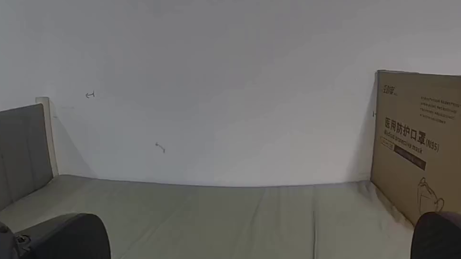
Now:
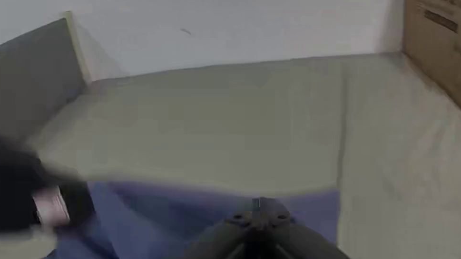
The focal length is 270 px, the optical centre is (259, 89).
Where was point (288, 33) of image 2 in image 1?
[260, 161]
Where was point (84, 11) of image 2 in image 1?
[61, 102]
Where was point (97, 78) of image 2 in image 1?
[65, 172]
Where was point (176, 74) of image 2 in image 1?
[145, 187]
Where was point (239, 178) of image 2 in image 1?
out of view
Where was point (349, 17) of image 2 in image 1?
[320, 149]
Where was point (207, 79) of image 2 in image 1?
[176, 199]
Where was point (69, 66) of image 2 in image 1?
[38, 154]
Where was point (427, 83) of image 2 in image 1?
[394, 215]
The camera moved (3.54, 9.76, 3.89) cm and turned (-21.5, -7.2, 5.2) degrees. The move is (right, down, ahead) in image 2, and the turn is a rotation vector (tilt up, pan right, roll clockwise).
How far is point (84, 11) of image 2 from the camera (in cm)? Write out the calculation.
In image 1: (61, 102)
Lens distortion: too large to triangulate
Depth ≈ 107.0 cm
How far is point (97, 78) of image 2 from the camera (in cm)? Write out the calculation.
In image 1: (65, 172)
Lens distortion: too large to triangulate
Depth ≈ 121.9 cm
